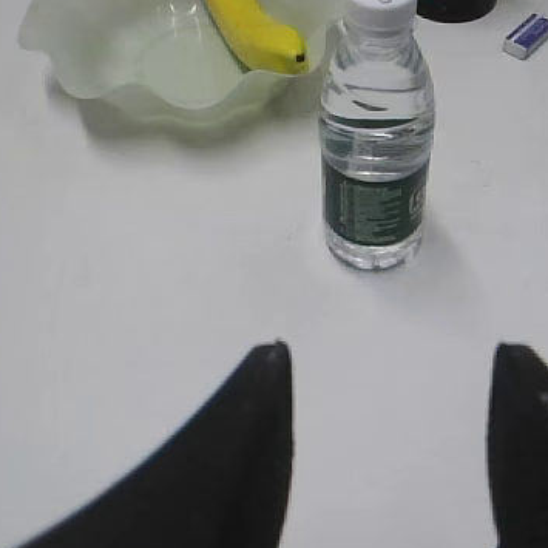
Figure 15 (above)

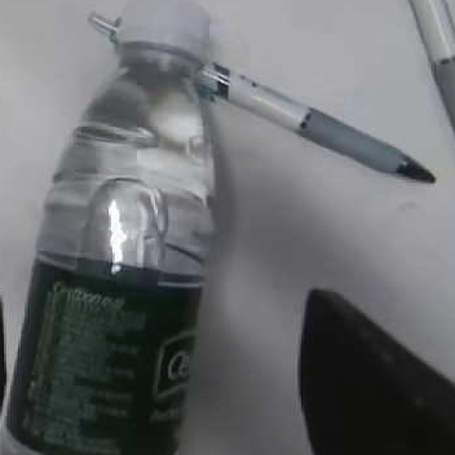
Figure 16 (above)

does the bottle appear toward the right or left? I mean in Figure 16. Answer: left
